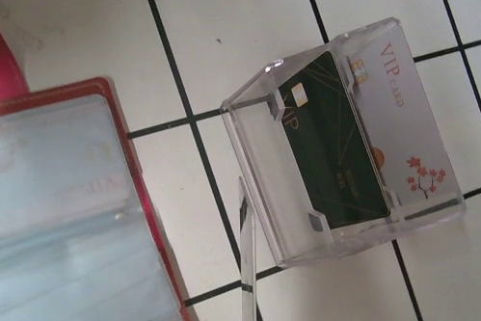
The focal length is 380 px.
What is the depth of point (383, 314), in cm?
24.0
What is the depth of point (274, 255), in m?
0.226
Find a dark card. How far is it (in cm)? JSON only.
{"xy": [334, 156], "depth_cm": 19.8}
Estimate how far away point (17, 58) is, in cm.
20.3
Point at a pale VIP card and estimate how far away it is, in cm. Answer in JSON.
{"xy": [391, 100], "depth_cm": 19.1}
